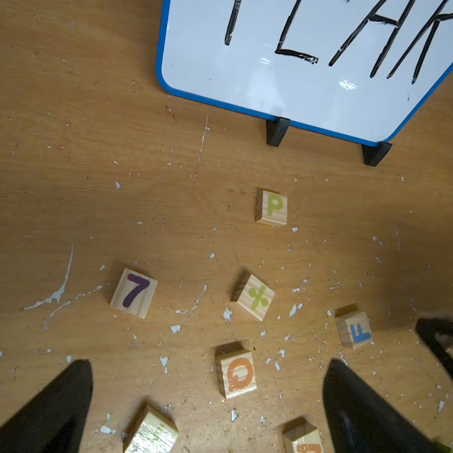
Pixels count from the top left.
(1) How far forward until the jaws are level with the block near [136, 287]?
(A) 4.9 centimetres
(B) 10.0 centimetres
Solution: (B) 10.0 centimetres
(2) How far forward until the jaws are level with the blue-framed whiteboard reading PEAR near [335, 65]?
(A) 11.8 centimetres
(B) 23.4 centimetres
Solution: (B) 23.4 centimetres
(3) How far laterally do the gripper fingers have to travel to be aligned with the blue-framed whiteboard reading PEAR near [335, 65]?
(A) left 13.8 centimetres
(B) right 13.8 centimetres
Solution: (B) right 13.8 centimetres
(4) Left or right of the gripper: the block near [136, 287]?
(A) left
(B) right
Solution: (A) left
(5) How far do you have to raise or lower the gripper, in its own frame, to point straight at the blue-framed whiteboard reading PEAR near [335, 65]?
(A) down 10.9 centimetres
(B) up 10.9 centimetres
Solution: (B) up 10.9 centimetres
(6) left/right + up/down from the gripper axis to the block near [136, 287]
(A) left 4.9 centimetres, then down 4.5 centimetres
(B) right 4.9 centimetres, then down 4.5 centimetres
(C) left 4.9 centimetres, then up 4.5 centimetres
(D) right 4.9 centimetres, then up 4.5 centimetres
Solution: (A) left 4.9 centimetres, then down 4.5 centimetres
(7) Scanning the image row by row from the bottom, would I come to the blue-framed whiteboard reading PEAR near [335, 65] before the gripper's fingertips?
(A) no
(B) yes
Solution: (A) no
